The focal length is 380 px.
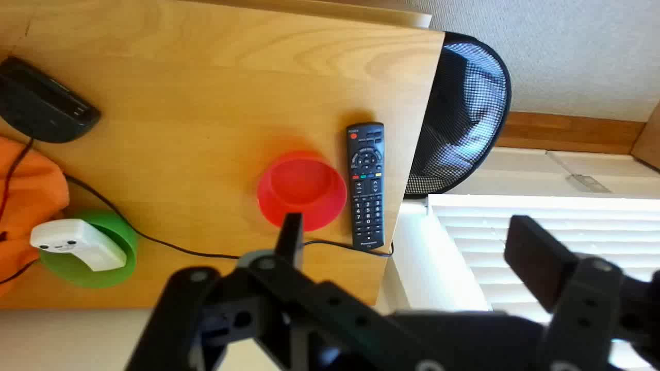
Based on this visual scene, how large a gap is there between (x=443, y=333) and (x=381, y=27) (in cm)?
41.3

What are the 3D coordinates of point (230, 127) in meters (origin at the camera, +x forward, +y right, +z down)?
(0.486, -0.130, -0.077)

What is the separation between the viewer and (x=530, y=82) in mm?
1300

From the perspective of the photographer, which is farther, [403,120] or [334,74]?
[403,120]

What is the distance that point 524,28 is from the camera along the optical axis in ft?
3.93

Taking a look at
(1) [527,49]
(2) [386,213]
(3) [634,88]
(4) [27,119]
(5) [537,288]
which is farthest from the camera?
(3) [634,88]

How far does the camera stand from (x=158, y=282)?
0.61 m

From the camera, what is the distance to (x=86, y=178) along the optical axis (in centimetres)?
50.0

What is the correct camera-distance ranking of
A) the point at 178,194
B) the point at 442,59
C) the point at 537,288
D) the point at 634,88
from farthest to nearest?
1. the point at 634,88
2. the point at 442,59
3. the point at 178,194
4. the point at 537,288

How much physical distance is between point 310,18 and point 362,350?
41.4 centimetres

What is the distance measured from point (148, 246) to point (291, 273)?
0.54 meters

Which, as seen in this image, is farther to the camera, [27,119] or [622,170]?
[622,170]

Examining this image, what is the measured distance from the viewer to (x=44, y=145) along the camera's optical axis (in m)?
0.47

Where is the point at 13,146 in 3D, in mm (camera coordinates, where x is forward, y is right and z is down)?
(456, -385, -48)

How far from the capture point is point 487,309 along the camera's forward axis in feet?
2.14

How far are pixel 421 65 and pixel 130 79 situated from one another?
0.35m

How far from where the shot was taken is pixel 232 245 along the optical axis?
0.59m

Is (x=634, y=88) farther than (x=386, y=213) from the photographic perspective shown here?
Yes

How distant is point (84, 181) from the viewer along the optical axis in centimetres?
50.3

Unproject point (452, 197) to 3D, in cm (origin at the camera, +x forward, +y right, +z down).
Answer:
(89.7, 28.5, 2.6)

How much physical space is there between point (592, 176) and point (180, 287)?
1.53 m

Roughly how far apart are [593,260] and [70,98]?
504 mm

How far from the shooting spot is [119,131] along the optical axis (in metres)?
0.47
